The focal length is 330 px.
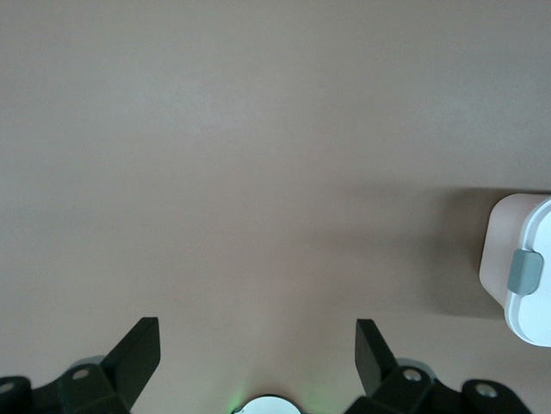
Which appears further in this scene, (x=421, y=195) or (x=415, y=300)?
(x=415, y=300)

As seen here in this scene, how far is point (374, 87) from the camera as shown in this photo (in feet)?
1.889

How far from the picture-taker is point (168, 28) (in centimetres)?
57.4

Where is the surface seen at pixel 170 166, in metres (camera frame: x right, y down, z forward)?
(-0.201, -0.084, 0.624)

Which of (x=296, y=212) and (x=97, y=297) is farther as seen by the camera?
(x=97, y=297)

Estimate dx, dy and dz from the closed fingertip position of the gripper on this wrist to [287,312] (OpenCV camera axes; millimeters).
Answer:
(28, 143, 509)

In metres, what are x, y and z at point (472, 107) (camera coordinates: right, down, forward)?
(0.336, -0.179, 0.574)

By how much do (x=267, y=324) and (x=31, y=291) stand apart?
1.643ft

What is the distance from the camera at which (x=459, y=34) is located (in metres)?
0.551

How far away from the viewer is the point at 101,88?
0.601 m

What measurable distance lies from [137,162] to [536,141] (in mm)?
720

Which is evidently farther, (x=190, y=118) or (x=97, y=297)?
(x=97, y=297)

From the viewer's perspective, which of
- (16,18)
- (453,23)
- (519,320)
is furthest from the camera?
(16,18)

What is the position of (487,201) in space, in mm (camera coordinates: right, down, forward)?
(383, -17, 605)

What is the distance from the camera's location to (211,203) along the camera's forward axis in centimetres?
63.4

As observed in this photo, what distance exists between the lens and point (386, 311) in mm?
661

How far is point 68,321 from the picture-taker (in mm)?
705

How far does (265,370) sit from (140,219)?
1.330 feet

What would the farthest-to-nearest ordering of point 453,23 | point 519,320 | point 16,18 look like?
point 16,18 → point 453,23 → point 519,320

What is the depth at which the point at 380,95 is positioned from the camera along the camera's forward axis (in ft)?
1.896

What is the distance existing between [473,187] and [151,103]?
0.605 m

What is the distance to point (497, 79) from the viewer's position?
56.3 cm

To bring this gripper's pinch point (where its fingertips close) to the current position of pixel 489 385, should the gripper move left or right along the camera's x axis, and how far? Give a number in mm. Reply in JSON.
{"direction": "right", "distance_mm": 71}

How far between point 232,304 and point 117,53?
0.515 m

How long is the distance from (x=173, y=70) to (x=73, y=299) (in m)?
0.509

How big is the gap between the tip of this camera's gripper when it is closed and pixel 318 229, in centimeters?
47.8

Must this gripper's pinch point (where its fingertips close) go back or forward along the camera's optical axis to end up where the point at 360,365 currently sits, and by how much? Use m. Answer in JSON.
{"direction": "back", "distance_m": 0.024}
